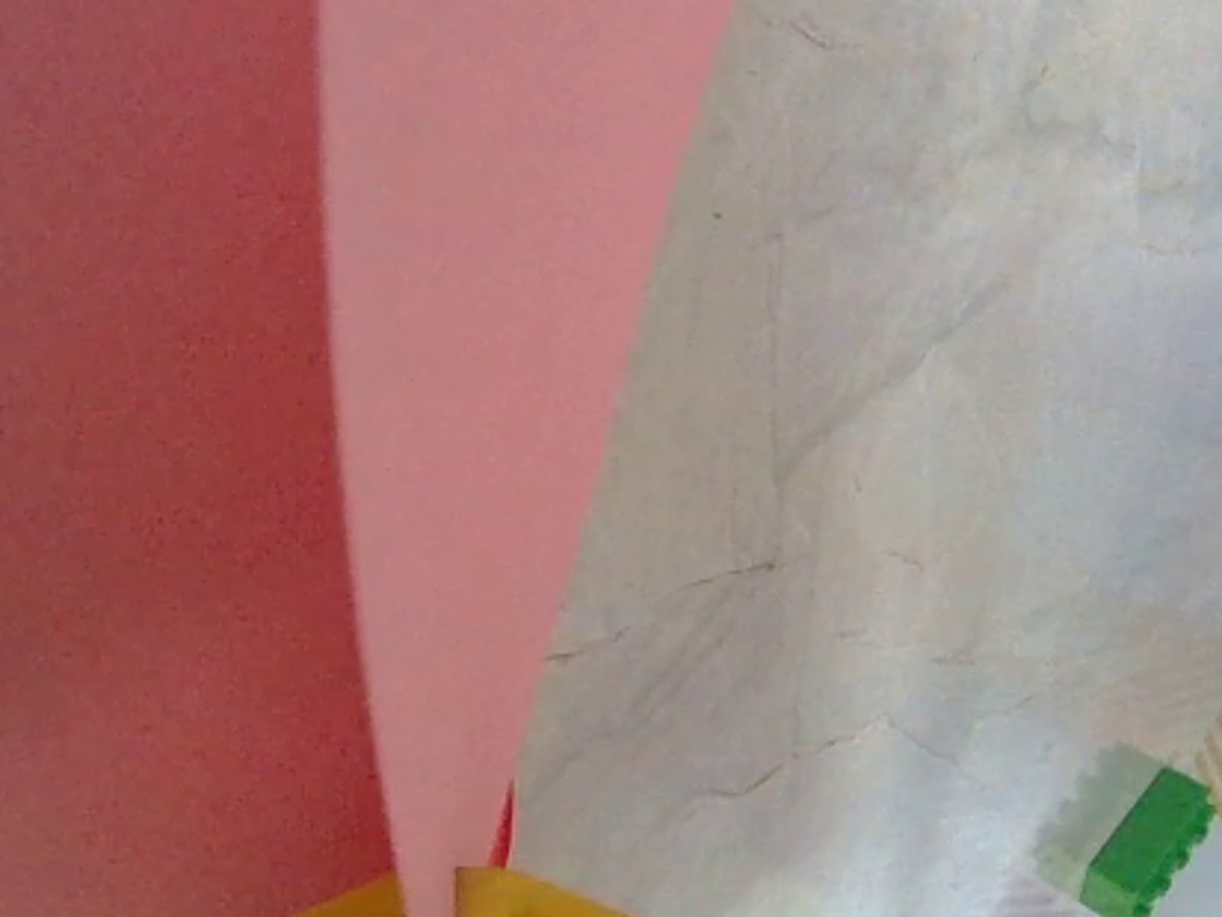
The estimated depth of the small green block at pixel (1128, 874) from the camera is 474mm.
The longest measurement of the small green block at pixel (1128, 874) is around 69mm.
